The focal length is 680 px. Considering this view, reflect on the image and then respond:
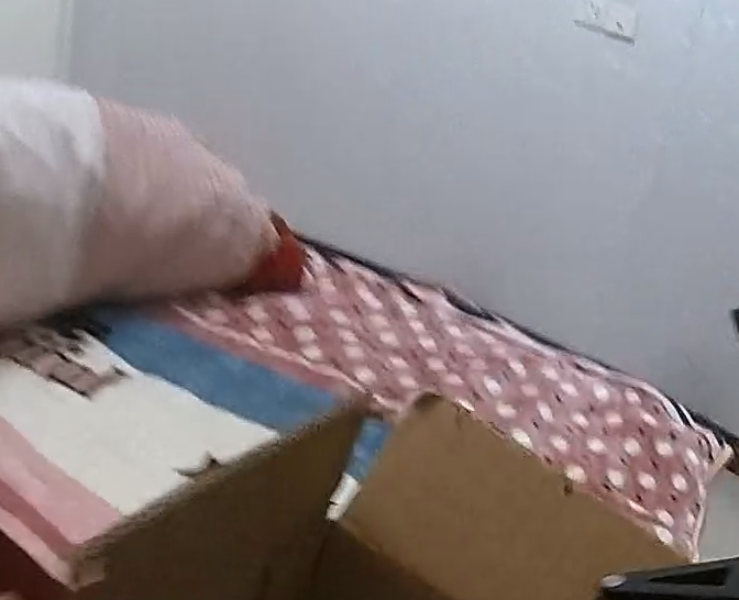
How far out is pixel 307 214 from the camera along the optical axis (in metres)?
2.321

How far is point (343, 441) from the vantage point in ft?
0.808

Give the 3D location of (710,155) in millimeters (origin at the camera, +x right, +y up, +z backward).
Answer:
(913, 426, -1631)

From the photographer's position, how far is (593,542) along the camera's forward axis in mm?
247

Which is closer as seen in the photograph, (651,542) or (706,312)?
(651,542)

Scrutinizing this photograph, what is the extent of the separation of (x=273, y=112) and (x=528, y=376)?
1.831m

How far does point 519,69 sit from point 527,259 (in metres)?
0.561

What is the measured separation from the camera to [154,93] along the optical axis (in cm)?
252.4

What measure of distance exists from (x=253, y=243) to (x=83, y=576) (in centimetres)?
59.0

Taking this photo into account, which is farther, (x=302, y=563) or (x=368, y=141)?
(x=368, y=141)

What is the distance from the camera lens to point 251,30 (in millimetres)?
2238

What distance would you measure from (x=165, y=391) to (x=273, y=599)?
0.308m

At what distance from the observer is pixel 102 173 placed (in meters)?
0.565

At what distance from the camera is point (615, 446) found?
0.603m

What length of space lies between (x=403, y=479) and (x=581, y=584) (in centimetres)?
8.7

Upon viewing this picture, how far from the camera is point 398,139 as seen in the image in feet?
6.828

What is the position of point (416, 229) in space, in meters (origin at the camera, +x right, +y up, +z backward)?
(0.148, 0.226, -2.131)

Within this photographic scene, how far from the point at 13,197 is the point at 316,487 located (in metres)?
0.391

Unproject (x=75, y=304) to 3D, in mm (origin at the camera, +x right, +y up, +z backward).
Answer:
(-282, 3, -611)

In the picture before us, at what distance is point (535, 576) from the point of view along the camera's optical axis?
0.815 ft

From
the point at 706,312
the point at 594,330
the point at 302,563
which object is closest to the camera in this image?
the point at 302,563

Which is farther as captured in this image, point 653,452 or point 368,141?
point 368,141

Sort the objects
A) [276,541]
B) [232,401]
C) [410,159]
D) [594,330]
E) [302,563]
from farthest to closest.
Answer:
[410,159] > [594,330] > [232,401] > [302,563] > [276,541]
